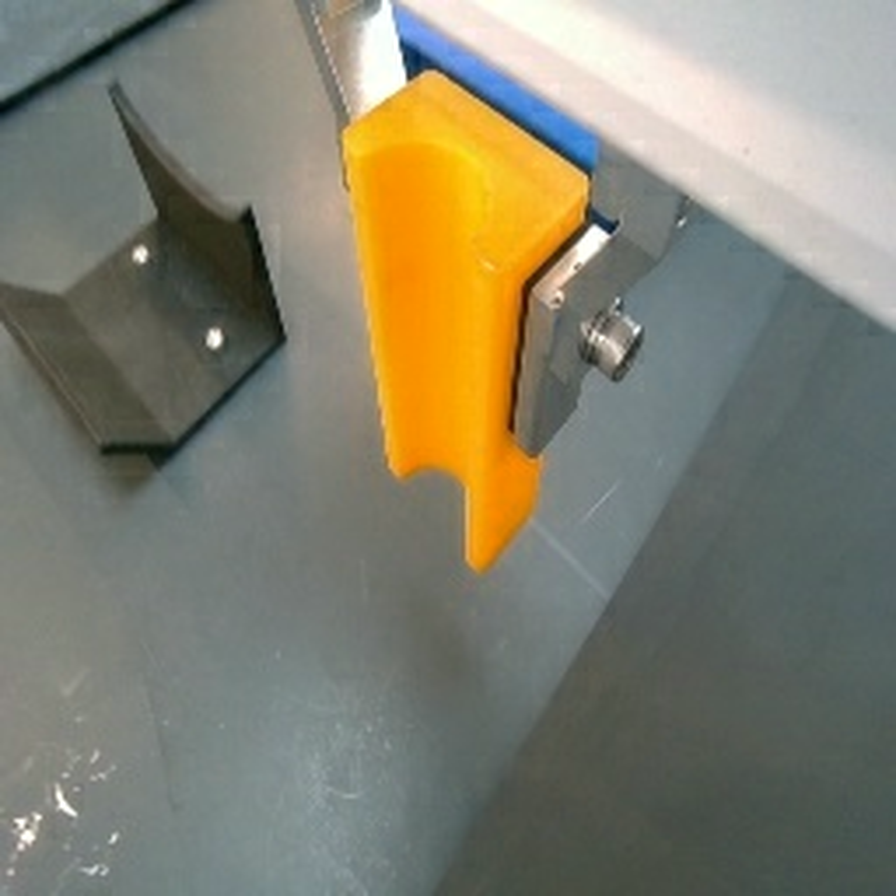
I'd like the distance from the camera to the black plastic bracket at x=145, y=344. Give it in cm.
31.2

